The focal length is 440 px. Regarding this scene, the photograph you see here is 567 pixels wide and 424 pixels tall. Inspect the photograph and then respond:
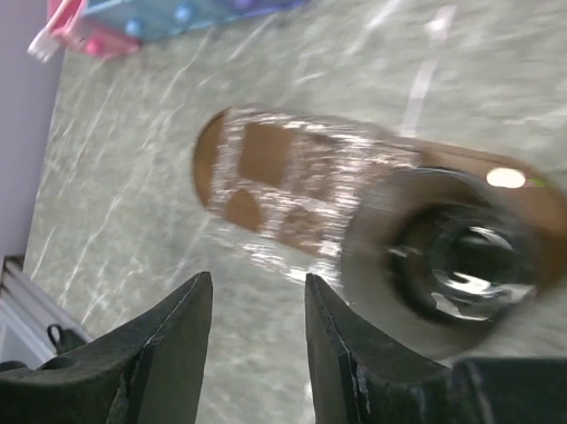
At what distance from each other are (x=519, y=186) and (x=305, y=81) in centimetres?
19.5

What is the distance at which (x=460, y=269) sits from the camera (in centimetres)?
22.2

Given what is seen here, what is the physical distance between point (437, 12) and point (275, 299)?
260mm

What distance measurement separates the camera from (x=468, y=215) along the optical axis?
8.66 inches

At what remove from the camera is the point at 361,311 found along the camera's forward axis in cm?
20.0

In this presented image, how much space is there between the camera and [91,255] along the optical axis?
1.800 feet

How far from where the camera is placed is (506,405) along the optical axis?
31 mm

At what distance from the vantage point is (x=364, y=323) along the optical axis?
98 millimetres

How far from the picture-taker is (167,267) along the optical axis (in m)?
0.470

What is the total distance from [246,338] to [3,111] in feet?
1.581

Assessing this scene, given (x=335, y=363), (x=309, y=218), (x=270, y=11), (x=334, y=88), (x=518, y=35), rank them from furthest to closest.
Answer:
(x=270, y=11), (x=334, y=88), (x=518, y=35), (x=309, y=218), (x=335, y=363)

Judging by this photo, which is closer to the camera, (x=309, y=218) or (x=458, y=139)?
(x=309, y=218)

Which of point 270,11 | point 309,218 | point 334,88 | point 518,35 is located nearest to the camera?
point 309,218

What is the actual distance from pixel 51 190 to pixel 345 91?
1.503ft

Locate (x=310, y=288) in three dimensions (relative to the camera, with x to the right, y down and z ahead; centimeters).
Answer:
(0.8, 2.3, 12.8)

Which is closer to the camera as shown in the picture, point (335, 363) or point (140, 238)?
point (335, 363)

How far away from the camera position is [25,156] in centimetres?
64.2

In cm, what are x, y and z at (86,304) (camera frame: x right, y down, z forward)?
(-25.5, 12.0, 55.4)

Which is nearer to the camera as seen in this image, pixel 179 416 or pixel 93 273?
pixel 179 416

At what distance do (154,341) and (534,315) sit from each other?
0.887 ft

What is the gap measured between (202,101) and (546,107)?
0.304m

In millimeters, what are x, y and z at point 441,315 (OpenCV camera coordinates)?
(77, 51, 214)

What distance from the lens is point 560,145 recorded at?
275 mm
